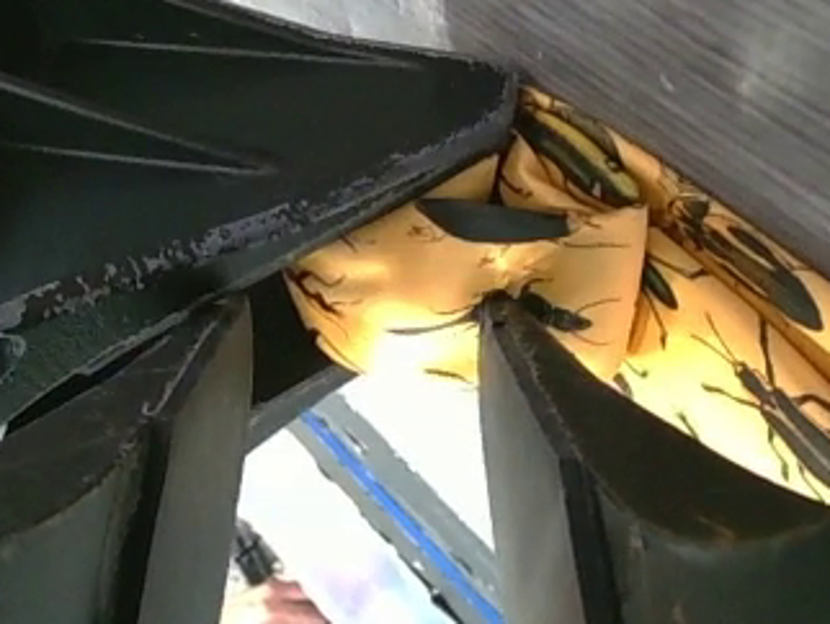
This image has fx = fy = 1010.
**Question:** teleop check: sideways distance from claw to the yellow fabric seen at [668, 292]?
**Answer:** right by 1.7 in

